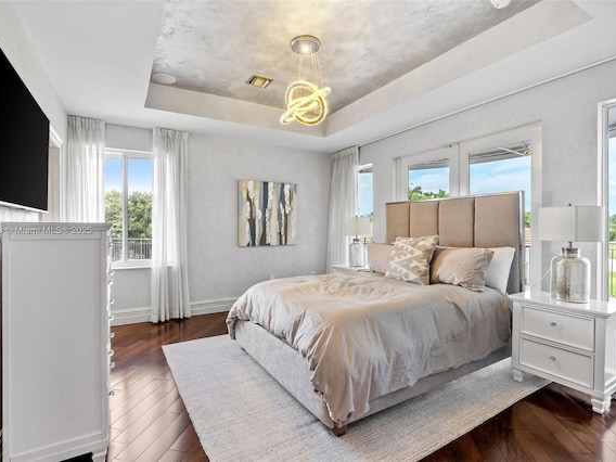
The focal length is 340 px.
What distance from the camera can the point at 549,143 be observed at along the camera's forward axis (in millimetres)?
3107

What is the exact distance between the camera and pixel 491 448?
1913 millimetres

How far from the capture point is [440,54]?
125 inches

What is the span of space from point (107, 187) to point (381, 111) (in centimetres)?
357

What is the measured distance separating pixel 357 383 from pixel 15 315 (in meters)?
1.81

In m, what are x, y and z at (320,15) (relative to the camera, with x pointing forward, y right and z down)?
(2.55, 0.09, -1.64)

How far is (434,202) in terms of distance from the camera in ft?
13.1

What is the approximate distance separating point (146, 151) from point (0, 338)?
313cm

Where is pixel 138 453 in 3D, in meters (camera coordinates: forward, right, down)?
(1.84, -0.94, 1.24)

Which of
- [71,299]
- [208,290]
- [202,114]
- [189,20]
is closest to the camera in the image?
[71,299]

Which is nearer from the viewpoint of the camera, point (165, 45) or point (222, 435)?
point (222, 435)

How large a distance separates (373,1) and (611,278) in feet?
9.46

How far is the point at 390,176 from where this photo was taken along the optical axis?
4.82 metres

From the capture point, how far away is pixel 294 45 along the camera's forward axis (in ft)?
9.48

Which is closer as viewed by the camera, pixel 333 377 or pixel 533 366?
pixel 333 377

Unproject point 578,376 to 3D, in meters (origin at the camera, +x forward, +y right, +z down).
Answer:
(2.37, 1.88, 1.01)

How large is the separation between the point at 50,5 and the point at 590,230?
3.87 m

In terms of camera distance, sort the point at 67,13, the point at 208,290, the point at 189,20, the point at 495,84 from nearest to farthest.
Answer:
the point at 67,13, the point at 189,20, the point at 495,84, the point at 208,290

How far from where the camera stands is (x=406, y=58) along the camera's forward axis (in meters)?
3.24

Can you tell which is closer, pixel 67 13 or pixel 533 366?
pixel 67 13

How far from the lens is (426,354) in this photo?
7.55 ft

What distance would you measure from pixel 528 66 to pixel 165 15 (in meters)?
2.95

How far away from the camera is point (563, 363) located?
8.06 feet
